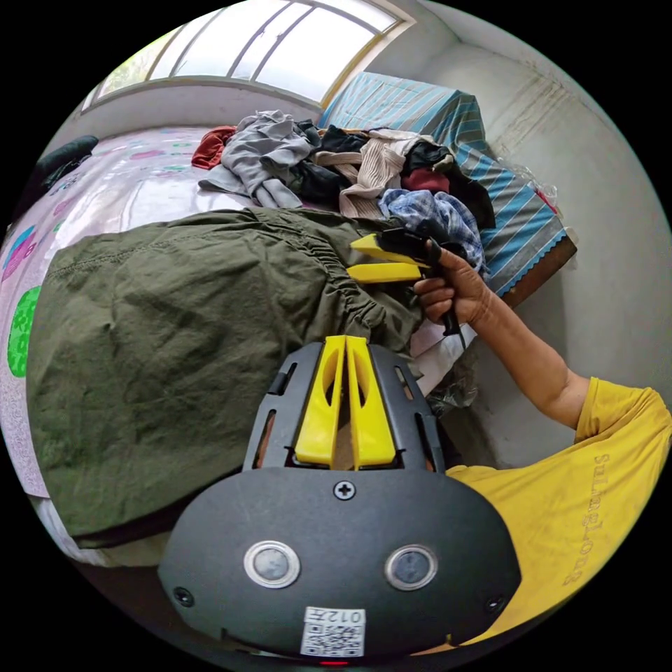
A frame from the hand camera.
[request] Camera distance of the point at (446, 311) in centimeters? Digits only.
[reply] 25
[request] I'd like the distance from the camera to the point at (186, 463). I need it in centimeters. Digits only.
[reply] 9
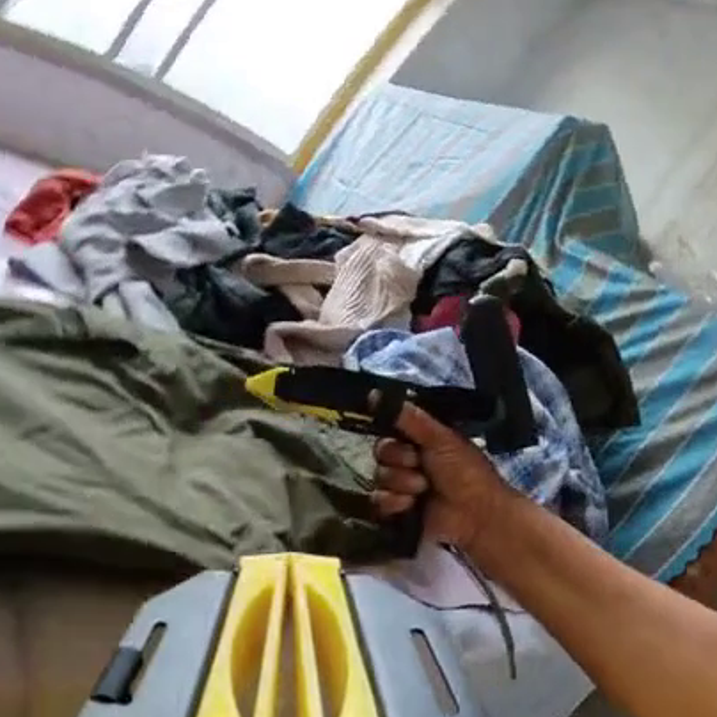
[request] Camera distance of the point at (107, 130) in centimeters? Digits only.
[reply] 208
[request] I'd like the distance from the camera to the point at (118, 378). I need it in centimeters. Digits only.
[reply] 40
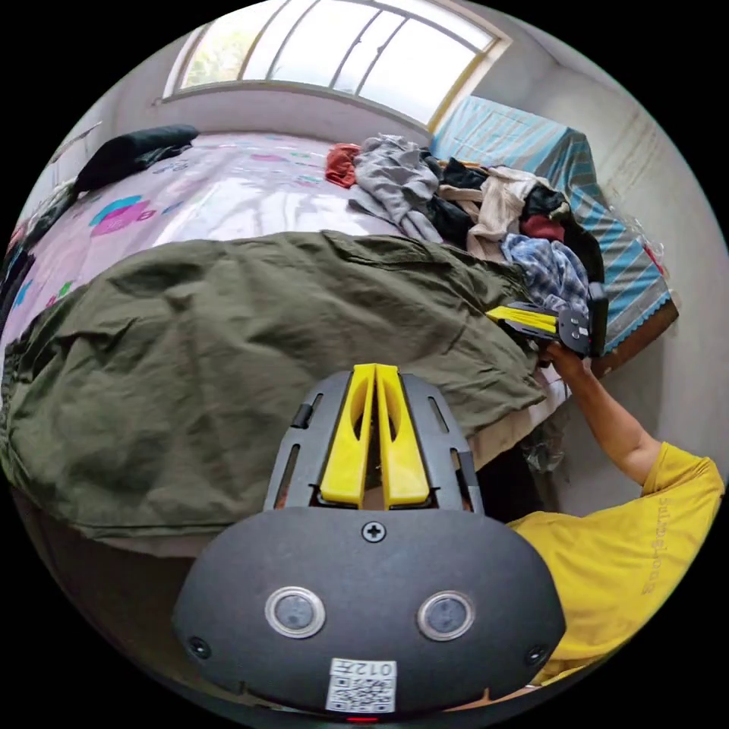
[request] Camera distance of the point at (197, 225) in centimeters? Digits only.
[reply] 24
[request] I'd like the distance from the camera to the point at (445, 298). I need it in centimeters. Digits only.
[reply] 32
